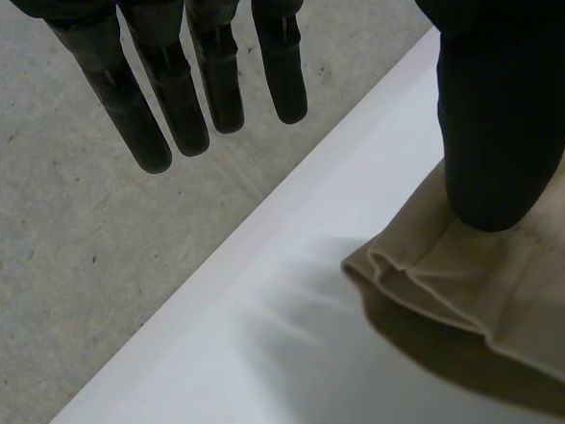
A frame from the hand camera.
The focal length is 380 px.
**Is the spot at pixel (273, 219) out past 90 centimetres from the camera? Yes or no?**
no

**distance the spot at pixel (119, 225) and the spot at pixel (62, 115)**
About 14.6 centimetres apart.

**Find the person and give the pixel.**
This photo doesn't show any person.

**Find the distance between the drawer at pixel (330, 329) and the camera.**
This photo doesn't show any drawer.

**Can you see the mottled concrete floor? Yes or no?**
yes

